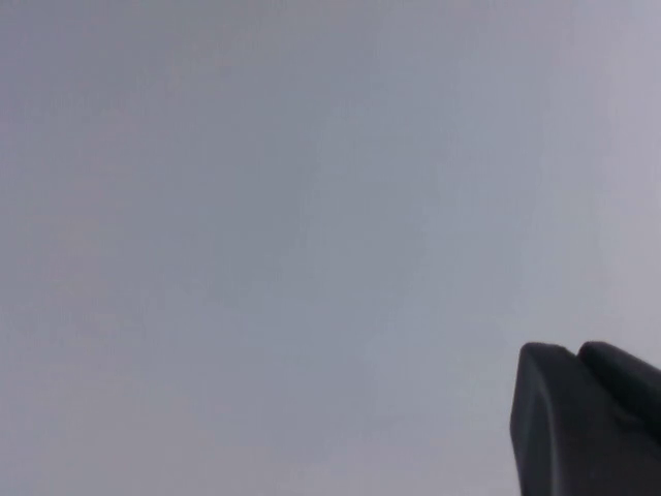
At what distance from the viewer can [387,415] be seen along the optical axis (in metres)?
0.395

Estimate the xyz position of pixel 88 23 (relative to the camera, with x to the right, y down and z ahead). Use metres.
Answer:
(-0.126, -0.125, 0.339)

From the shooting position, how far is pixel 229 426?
386 mm

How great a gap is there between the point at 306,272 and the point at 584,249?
171 mm

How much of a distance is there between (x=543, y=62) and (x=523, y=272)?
124mm

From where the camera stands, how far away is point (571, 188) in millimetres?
379

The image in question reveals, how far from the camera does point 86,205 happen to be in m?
0.357

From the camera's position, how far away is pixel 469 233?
14.86 inches

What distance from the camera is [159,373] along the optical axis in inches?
14.82

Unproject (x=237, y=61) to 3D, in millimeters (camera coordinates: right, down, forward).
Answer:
(-48, -109, 349)

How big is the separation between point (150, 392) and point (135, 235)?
9.5cm

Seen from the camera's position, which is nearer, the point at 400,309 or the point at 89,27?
the point at 89,27

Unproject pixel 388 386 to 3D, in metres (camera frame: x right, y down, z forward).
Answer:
(0.040, 0.081, 0.391)

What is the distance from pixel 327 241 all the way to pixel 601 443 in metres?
0.297

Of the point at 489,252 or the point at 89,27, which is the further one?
the point at 489,252

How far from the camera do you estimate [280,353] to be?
381mm

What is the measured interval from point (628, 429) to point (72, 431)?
36.0 centimetres

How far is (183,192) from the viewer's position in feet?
1.182

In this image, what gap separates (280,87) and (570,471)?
31.1 centimetres

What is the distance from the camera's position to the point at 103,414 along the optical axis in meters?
0.377
